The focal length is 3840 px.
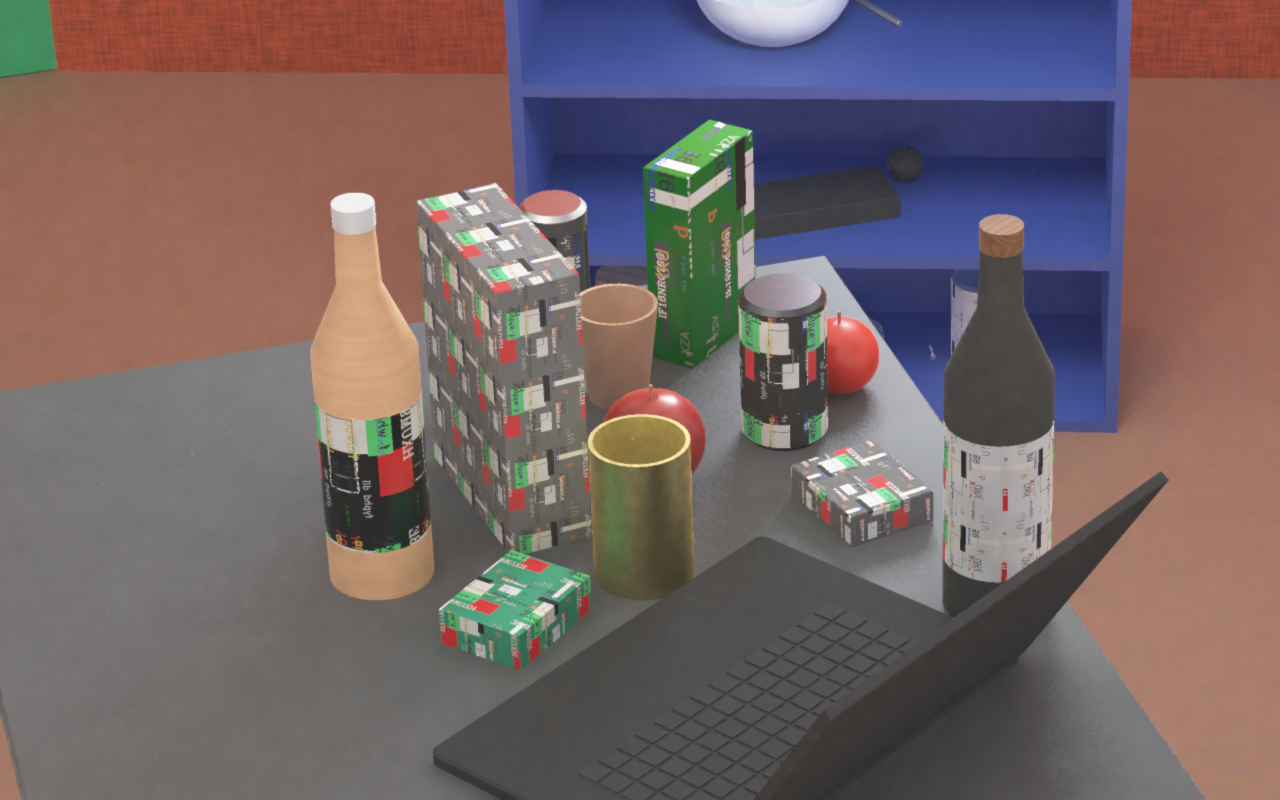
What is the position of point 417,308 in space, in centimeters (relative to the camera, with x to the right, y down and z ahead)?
(-27.3, -11.2, 472.1)

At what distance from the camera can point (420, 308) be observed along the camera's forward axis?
15.488 feet

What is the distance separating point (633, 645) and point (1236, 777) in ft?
4.30

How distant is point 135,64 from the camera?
533.7 cm

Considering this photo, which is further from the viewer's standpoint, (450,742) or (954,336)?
(954,336)

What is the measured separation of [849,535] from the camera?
2.79 meters

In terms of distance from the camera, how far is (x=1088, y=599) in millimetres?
4109

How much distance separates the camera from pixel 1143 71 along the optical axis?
5.21 metres

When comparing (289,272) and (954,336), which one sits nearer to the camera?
(954,336)

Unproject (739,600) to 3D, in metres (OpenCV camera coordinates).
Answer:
(0.070, 0.142, 2.720)

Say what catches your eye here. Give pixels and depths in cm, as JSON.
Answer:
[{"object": "box", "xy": [515, 610], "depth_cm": 268.5}]

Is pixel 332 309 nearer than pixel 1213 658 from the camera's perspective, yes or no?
Yes

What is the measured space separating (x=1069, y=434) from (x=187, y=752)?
198.4cm

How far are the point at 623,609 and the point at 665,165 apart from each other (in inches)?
15.90

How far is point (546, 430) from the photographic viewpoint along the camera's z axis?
276.1 cm

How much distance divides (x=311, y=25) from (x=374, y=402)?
8.763ft

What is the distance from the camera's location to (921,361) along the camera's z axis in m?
4.54

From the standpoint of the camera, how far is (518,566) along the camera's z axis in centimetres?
273.4
